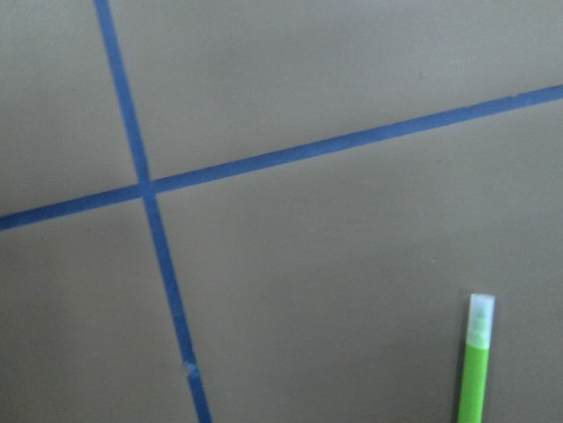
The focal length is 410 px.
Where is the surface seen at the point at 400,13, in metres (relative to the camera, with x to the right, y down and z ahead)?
(0.083, -0.140, 0.287)

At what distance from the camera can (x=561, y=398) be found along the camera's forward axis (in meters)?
0.308

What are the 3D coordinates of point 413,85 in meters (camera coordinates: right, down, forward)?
(0.093, -0.091, 0.291)

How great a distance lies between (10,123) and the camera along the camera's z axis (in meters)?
0.290

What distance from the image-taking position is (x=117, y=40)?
0.287 meters

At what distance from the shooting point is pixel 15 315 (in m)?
0.299

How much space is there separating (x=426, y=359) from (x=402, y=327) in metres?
0.031

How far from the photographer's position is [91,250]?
0.973ft

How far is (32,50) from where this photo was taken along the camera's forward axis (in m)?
0.286

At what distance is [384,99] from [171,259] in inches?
7.56

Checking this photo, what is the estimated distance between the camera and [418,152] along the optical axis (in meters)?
0.294

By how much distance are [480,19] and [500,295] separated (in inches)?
7.82

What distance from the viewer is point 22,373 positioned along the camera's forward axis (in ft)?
0.992

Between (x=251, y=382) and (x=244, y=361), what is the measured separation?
0.67 inches

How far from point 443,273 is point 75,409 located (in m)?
0.292

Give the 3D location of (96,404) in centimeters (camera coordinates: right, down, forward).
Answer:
(-13.9, 14.3, 30.5)

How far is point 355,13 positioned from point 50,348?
0.327 m

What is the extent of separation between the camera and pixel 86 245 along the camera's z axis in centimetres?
29.6
